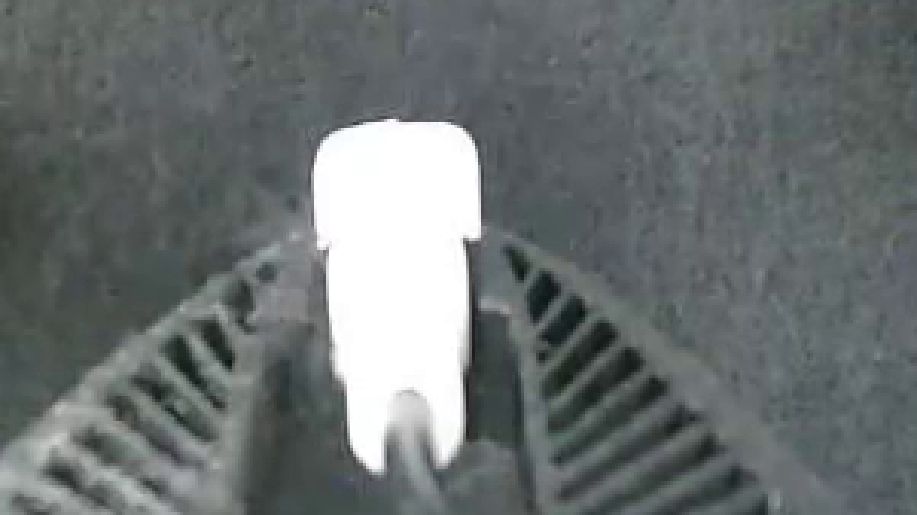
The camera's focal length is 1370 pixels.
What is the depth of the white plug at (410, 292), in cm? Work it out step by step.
True span ≈ 1.3 cm
Endpoints: (327, 298), (470, 289)
Apparent span = √((470 − 327)² + (298 − 289)²) = 143 px
Distance from the camera = focal length × true span ÷ apparent span = 1370 × 1.3 ÷ 143 = 12.5 cm
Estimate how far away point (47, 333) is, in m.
0.22
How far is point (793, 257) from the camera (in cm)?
19.6
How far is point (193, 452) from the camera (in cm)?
10.1
